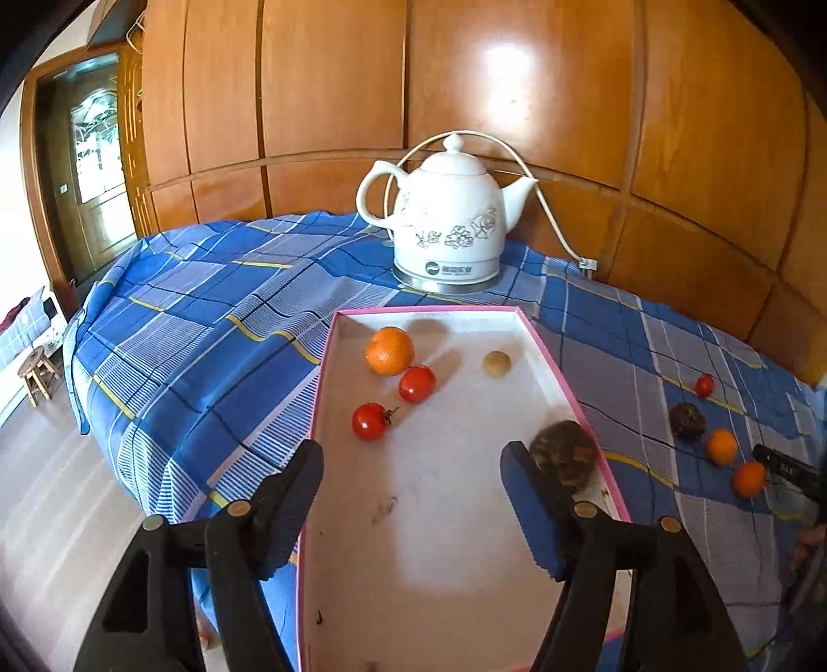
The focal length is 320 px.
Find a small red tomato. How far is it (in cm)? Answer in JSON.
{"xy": [417, 383], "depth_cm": 24.5}
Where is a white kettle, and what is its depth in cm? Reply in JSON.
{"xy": [452, 218], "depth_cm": 33.6}
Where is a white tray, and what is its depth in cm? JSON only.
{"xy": [417, 570], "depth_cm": 15.4}
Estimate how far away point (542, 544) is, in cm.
6.8
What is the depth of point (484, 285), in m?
0.402
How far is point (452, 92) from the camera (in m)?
0.389
